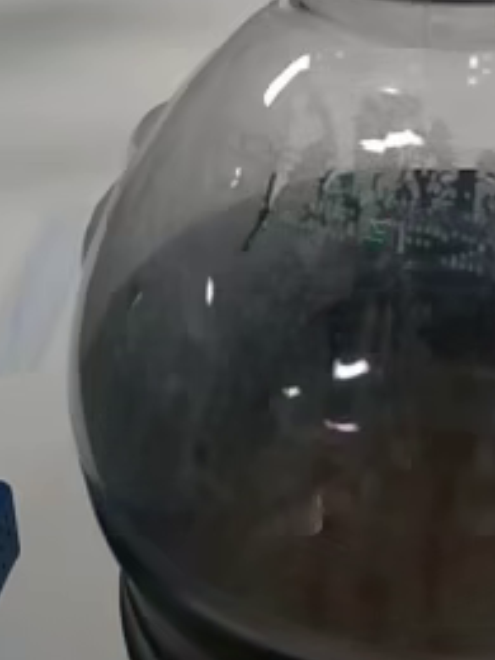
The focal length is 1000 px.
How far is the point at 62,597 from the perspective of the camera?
0.223 m

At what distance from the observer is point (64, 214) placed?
0.336 m

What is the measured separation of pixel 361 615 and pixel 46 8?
0.441 metres

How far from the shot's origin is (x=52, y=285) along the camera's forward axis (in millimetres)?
307

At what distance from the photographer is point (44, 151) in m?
0.369

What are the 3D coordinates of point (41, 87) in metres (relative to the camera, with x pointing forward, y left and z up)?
(0.410, 0.083, 0.099)

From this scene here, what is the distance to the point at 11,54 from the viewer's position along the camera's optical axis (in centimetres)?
43.6

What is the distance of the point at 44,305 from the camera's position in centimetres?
29.9

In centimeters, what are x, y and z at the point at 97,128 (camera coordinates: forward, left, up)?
(38.1, 5.6, 7.7)

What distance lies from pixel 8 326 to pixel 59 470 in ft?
0.197

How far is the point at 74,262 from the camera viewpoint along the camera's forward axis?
0.316m

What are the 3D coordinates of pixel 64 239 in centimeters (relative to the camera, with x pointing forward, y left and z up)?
(32.4, 5.7, 2.9)

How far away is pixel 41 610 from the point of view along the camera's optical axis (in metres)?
0.220

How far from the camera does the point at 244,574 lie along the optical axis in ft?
0.284
